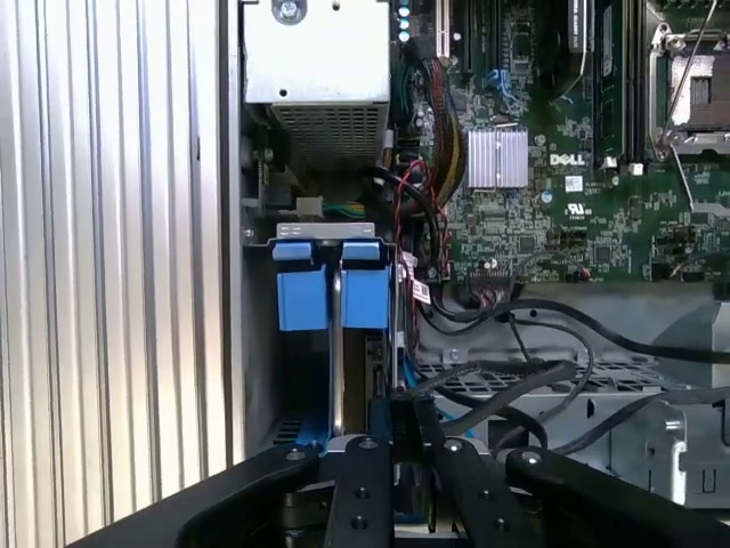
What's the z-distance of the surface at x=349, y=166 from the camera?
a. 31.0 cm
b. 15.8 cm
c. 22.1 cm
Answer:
a
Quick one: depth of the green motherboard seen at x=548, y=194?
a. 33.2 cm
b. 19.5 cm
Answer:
a
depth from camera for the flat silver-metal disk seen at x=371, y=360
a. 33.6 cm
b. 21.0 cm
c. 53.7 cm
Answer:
b
